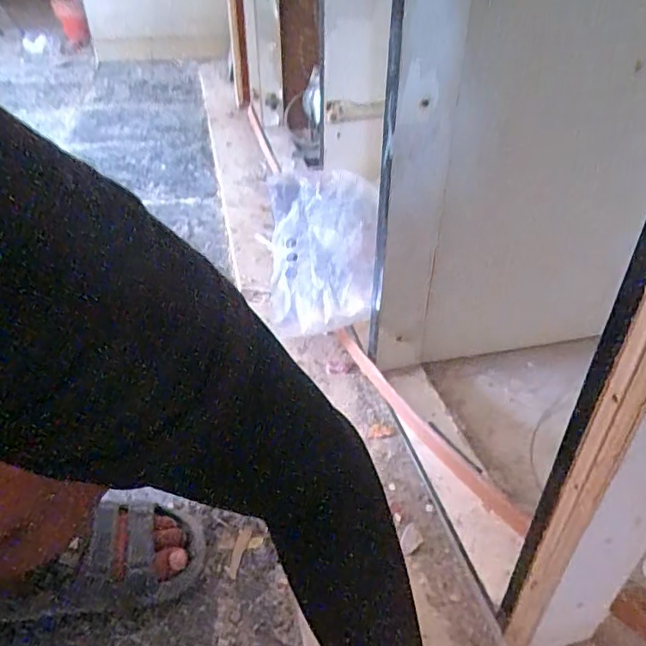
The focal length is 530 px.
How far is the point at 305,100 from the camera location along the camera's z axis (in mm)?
1408

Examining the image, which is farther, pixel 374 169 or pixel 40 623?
pixel 374 169

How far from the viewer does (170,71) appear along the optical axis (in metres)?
2.310

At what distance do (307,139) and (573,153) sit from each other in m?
1.080

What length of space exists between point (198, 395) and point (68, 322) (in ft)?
0.339

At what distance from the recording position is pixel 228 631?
1.779 ft

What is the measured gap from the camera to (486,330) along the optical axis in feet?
2.890

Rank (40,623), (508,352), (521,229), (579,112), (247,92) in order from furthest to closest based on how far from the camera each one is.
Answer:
(247,92) > (508,352) > (521,229) > (40,623) > (579,112)

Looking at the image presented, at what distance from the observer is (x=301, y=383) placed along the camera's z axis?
312 mm

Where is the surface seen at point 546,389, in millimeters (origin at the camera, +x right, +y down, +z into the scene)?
(324, 96, 765)

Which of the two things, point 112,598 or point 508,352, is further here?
point 508,352

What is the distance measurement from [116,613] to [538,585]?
1.360ft

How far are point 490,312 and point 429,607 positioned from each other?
461 mm

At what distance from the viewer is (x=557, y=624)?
45.1 cm

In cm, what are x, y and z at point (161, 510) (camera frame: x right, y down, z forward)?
(-18.5, 21.6, 60.8)

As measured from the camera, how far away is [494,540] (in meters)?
0.571

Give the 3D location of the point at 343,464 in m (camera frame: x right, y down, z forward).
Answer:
(0.013, 0.091, 0.339)

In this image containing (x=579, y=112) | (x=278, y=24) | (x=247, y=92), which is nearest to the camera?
(x=579, y=112)

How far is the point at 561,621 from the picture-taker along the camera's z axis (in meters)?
0.452

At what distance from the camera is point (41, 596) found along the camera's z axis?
538 mm

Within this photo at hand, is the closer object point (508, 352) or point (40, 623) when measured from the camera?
point (40, 623)

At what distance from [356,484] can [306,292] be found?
1.671 ft

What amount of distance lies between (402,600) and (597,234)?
0.498m
